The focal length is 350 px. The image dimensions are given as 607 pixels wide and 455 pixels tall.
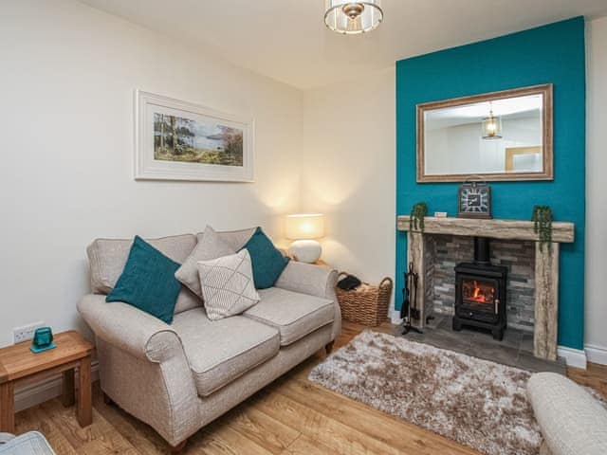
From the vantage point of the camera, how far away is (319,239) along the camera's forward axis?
13.3 ft

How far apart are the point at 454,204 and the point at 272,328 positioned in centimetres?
202

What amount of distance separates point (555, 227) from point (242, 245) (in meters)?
2.42

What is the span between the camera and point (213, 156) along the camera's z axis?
3.18 m

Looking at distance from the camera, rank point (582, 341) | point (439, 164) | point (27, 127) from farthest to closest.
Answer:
point (439, 164) → point (582, 341) → point (27, 127)

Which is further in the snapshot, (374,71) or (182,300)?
(374,71)

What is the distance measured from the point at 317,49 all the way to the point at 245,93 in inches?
33.6

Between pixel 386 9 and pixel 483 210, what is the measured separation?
1.75 metres

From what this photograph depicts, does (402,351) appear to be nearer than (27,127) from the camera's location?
No

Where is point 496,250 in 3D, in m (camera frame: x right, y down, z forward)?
(1.75, 0.21, 3.16)

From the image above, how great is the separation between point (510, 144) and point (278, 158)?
225 centimetres

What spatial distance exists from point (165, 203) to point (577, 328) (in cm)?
335

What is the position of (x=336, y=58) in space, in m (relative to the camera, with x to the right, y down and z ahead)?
(0.30, -1.57, 3.23)

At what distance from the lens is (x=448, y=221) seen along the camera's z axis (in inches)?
120

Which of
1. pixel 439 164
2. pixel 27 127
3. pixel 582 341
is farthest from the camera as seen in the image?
pixel 439 164

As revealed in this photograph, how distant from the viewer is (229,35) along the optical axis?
279cm

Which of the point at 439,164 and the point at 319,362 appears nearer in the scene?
the point at 319,362

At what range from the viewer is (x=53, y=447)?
177 cm

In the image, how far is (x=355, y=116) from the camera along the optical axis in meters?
3.81

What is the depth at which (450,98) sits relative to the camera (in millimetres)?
3131

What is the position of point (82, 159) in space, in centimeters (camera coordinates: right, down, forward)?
(-148, -45, 233)

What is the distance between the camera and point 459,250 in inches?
132

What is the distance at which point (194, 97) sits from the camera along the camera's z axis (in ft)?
9.84
